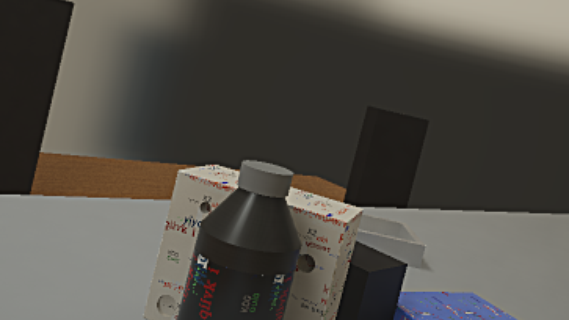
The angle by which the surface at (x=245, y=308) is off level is 90 deg.
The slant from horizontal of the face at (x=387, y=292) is 90 deg.
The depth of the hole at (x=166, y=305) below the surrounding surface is 4 mm.
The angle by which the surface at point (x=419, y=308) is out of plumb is 90 deg.
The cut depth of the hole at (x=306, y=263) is 18 mm.
